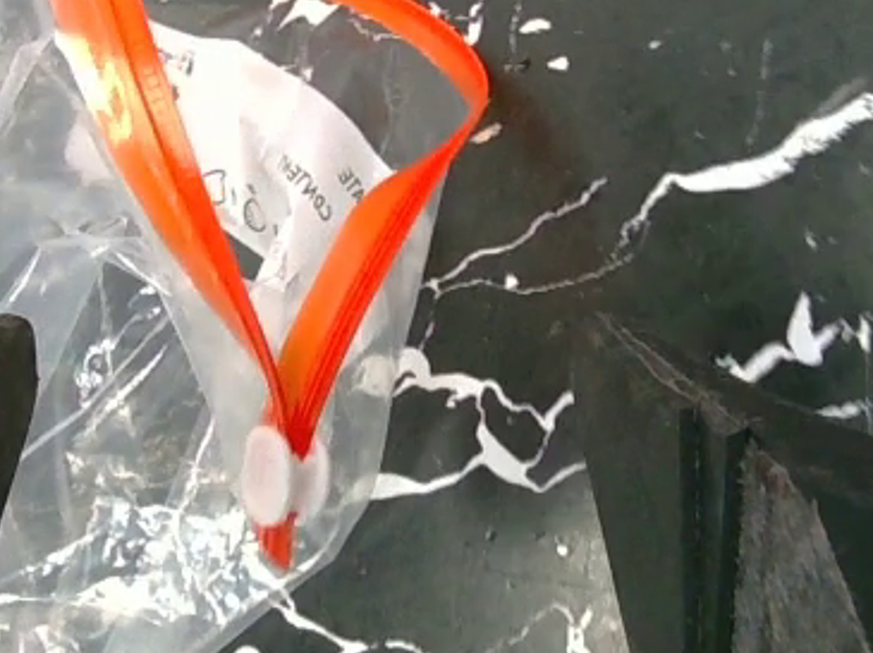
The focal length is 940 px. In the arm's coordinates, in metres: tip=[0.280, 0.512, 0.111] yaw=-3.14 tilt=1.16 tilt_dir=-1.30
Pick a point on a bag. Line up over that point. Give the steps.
Bag: pixel (96, 113)
Where the gripper would land: (336, 335)
Error right in the picture ≈ -0.020 m
Error up in the picture ≈ 0.031 m
Picture right, in the arm's axes = (cos(yaw), sin(yaw)) = (cos(-3.14), sin(-3.14)) = (-1.000, -0.002)
Picture up, in the arm's axes = (-sin(yaw), cos(yaw)) = (0.002, -1.000)
Move = error right × picture right + error up × picture up = -0.020 × (-1.000, -0.002) + 0.031 × (0.002, -1.000) = (0.020, -0.031) m
New position = tip + move = (0.280, 0.512) + (0.020, -0.031) = (0.300, 0.481) m
Distance to move = √(0.020² + (-0.031)²) = 0.037 m
Lined up before moving (within 0.02 m)? 0.037 ≥ 0.02, so no
